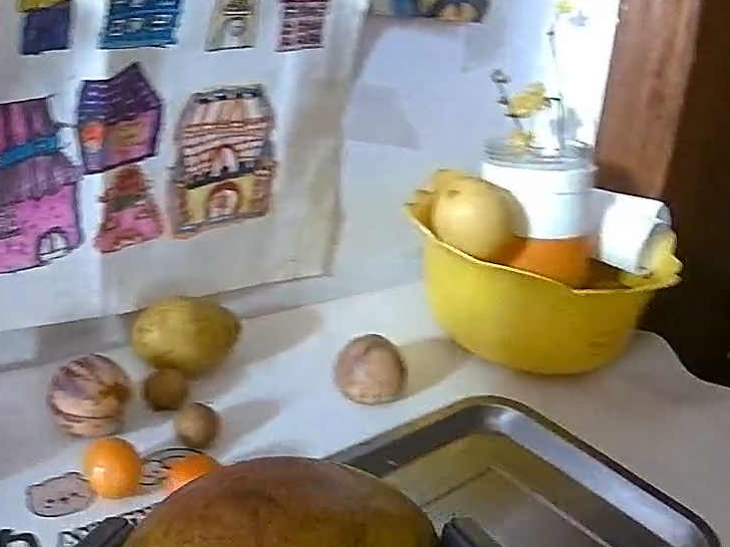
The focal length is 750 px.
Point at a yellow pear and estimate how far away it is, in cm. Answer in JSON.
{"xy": [184, 333], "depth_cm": 48.2}
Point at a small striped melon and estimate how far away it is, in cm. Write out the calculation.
Position in the image: (93, 398)
Endpoints: (74, 436), (104, 355)
Apparent size = sqrt((104 - 74)^2 + (436 - 355)^2) = 86 px
Real size ≈ 5.1 cm
Distance from the camera = focal length * real size / apparent size = 750 * 5.1 / 86 = 44.5 cm
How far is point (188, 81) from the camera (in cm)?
46.2
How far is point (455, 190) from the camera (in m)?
0.470
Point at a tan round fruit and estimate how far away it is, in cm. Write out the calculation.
Position in the image: (368, 368)
Endpoints: (334, 370), (407, 370)
Apparent size = 407 - 334 = 73 px
Real size ≈ 4.9 cm
Distance from the camera = focal length * real size / apparent size = 750 * 4.9 / 73 = 50.3 cm
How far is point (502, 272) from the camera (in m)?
0.467
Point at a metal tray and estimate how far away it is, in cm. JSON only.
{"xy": [660, 515], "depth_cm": 39.7}
